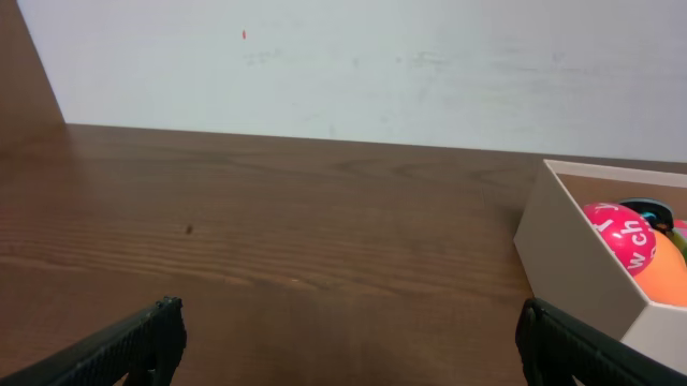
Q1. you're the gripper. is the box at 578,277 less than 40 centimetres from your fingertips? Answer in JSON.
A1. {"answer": true}

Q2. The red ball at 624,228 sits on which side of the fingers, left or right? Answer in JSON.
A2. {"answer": "right"}

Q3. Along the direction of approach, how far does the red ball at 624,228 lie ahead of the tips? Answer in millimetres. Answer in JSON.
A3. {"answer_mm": 150}

